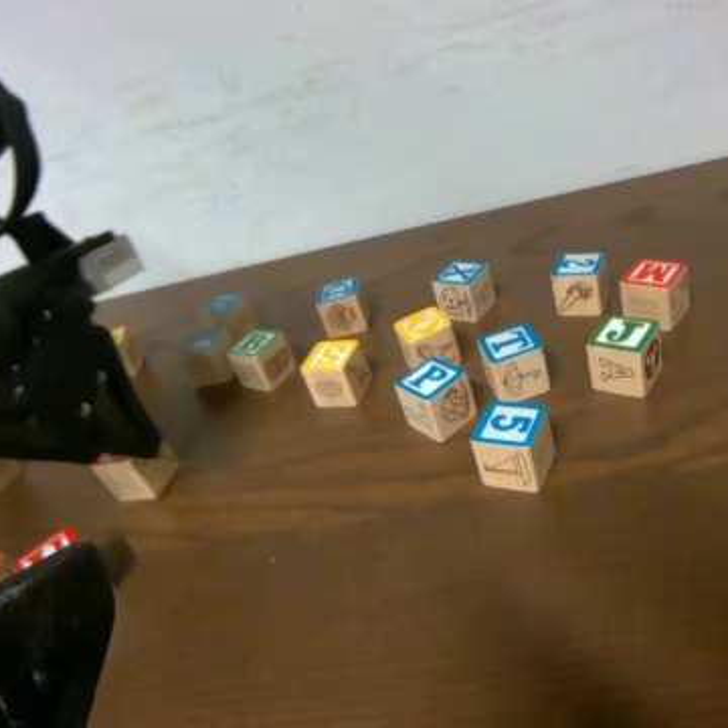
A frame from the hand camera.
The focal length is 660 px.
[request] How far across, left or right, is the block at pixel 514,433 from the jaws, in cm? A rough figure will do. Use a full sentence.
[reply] In the left-right direction, the block at pixel 514,433 is displaced from the claw by 4 centimetres right.
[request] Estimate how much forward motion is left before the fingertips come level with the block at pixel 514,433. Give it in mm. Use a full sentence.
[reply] Looking down the gripper's axis, the fingertips are behind the block at pixel 514,433 by 190 millimetres.
